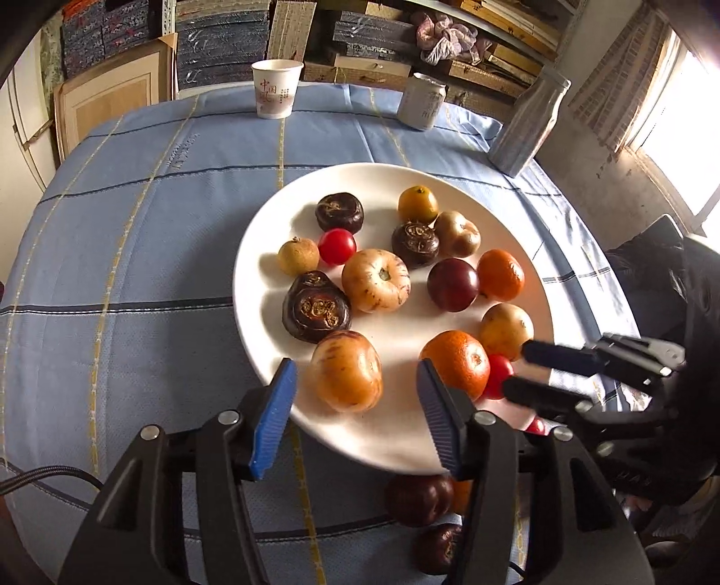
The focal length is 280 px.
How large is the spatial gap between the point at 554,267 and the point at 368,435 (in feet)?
1.031

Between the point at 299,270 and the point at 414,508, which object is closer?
the point at 414,508

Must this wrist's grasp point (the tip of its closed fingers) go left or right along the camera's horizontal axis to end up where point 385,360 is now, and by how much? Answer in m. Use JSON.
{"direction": "right", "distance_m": 0.020}

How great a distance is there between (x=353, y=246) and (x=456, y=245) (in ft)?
0.293

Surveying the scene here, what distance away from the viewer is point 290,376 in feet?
0.358

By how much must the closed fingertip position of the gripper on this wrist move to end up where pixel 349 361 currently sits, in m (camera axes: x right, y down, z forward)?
(-0.003, -0.004, 0.001)

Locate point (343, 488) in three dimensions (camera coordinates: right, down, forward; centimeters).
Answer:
(-0.8, 11.9, 14.2)

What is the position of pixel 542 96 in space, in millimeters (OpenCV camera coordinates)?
(282, -302, 261)

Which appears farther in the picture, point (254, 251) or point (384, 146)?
point (384, 146)

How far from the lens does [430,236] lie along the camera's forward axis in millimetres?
215

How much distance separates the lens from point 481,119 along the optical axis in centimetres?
46.9

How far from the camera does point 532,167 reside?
0.418m

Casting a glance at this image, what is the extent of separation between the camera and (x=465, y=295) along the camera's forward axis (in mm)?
191

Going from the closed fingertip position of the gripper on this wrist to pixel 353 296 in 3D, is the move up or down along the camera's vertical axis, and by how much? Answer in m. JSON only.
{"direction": "up", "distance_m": 0.035}

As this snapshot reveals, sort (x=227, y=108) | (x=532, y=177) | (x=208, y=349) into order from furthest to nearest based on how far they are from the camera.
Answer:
(x=532, y=177), (x=227, y=108), (x=208, y=349)

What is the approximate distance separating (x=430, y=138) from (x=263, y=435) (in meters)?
0.453

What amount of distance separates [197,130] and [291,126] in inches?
5.41

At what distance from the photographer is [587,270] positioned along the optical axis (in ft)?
1.022

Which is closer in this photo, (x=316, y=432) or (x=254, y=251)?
(x=316, y=432)

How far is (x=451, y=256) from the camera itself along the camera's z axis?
0.230 m

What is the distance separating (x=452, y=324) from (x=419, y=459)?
0.110m

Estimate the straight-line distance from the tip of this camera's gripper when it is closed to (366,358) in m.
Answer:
0.009

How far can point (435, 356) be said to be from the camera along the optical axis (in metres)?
0.151

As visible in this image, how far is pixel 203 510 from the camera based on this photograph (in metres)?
0.039

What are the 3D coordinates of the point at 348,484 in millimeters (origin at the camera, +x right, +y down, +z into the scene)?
(-4, 117, 144)

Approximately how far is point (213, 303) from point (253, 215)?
0.091 meters

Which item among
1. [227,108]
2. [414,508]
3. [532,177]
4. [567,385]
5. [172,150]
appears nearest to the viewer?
[414,508]
